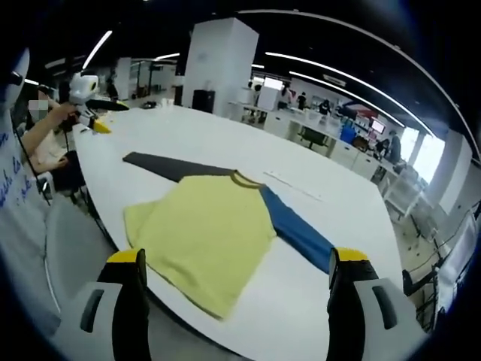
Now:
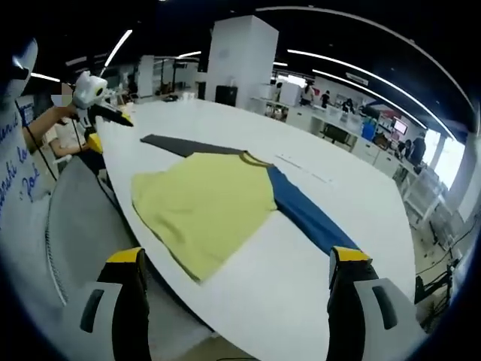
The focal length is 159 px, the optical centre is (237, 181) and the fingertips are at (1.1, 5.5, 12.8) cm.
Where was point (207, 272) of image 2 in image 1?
[226, 310]
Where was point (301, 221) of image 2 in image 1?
[300, 245]
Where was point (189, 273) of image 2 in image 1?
[210, 313]
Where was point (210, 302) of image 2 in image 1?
[235, 335]
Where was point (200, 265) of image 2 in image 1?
[218, 305]
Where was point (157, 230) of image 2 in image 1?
[166, 274]
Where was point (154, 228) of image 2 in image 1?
[162, 272]
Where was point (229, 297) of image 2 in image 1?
[250, 327]
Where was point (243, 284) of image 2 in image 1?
[260, 314]
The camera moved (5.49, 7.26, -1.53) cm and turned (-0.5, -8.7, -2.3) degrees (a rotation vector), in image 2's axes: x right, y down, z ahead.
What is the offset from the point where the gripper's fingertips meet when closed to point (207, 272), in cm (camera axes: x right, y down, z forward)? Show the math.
Same point in image 1: (226, 310)
Lens distortion: noticeable, but triangulation still works here
With the camera's turn undone = (226, 310) rotated by (0.5, 8.7, 2.3) degrees = (245, 307)
Parallax in x = 245 - 207 = 38 px
Pixels from centre = 245 - 237 = 8 px
Depth = (focal length · move right - pixels from centre · move ahead) / parallax = (159 · 5.49 - 8 · (-1.53)) / 38 = (872.91 - (-12.24)) / 38 = 885.15 / 38 = 23.3 cm
Right of the camera ≈ -5.0 cm
Down from the camera ≈ 15.3 cm
From the fingertips = (right, down, depth) - fingertips = (-5.0, 15.3, 23.3) - (1.1, 5.5, 12.8) = (-6.1, 9.8, 10.5) cm
Between the fingers? no
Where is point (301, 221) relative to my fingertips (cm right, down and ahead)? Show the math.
Same point in image 1: (300, 245)
Lens distortion: too large to triangulate
Depth by eye ≈ 34.9 cm
Right of the camera ≈ 15.1 cm
Down from the camera ≈ 9.6 cm
From the fingertips = (right, down, depth) - fingertips = (15.1, 9.6, 34.9) - (1.1, 5.5, 12.8) = (14.0, 4.1, 22.1) cm
Between the fingers? no
